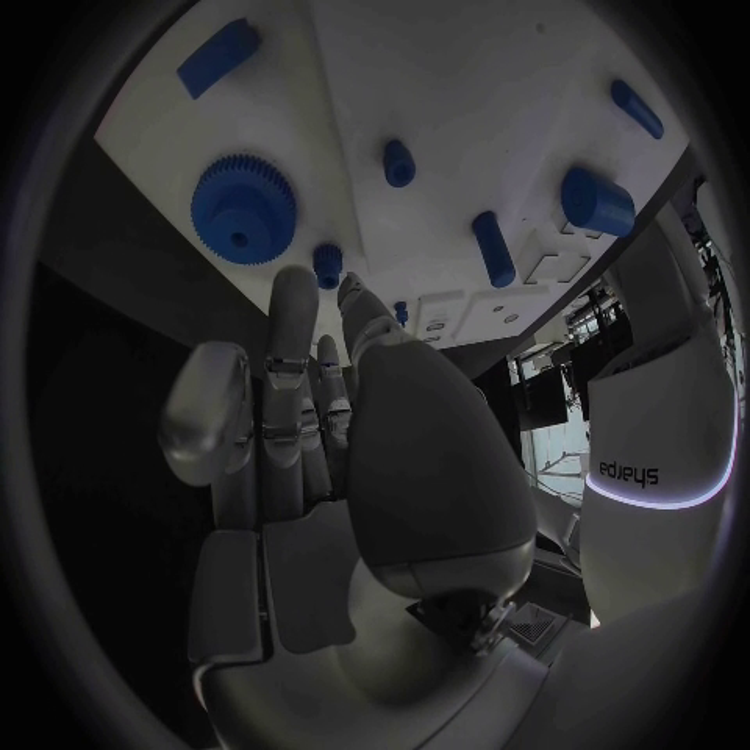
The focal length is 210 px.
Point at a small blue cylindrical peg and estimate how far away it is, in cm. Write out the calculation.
Pixel: (499, 264)
Edges: (482, 214), (506, 285)
Size in pixels = √((506 - 482)² + (285 - 214)²) = 75 px
Actual size ≈ 4.0 cm
Depth = focal length × actual size / size in pixels = 210 × 4.0 / 75 = 11.2 cm
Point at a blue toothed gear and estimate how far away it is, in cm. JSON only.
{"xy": [242, 210], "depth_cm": 8.0}
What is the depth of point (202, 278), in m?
0.138
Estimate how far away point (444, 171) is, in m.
0.084
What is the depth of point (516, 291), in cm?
20.7
